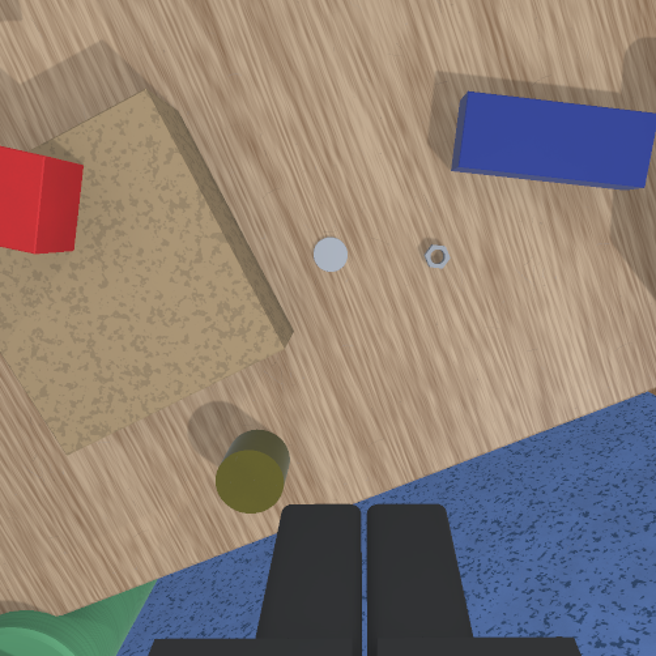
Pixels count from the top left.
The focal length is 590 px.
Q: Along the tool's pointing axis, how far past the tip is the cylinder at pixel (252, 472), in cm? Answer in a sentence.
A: Moving straight along its axis, the tool tip reaches the level of the cylinder at pixel (252, 472) after 20.6 cm.
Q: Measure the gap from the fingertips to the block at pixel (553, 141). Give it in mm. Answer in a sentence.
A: From the fingertips, the distance to the block at pixel (553, 141) comes to 276 mm.
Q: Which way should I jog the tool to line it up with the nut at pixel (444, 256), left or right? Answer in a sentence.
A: To bring the tool in line with the nut at pixel (444, 256), nudge it right.
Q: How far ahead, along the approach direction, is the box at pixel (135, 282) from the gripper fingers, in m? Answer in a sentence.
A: The fingertips would draw level with the box at pixel (135, 282) after a forward move of 0.203 m.
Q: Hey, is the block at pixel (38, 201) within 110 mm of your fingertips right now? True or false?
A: false
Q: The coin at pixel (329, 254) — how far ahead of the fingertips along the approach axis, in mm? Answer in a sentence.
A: The remaining forward travel before the fingers are even with the coin at pixel (329, 254) is 259 mm.
